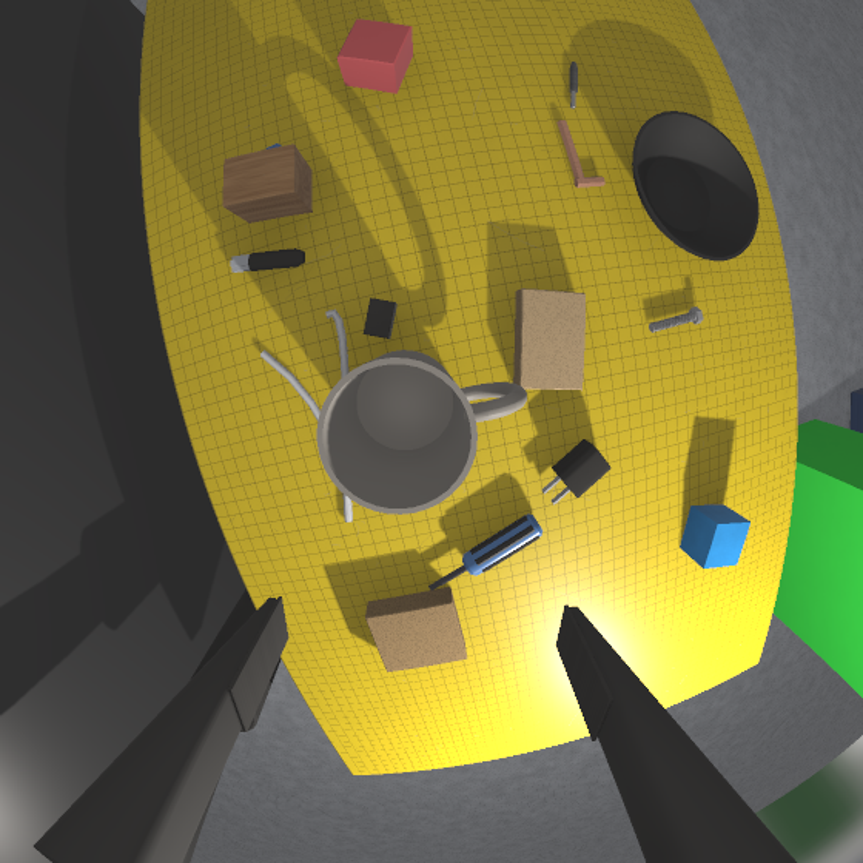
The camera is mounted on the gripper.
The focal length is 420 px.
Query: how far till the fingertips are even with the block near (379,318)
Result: 18.8cm
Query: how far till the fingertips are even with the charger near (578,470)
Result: 18.9cm
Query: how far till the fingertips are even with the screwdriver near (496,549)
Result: 19.4cm
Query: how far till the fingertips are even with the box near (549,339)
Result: 19.2cm
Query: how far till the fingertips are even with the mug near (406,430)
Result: 20.9cm
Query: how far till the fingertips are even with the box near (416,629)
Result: 19.0cm
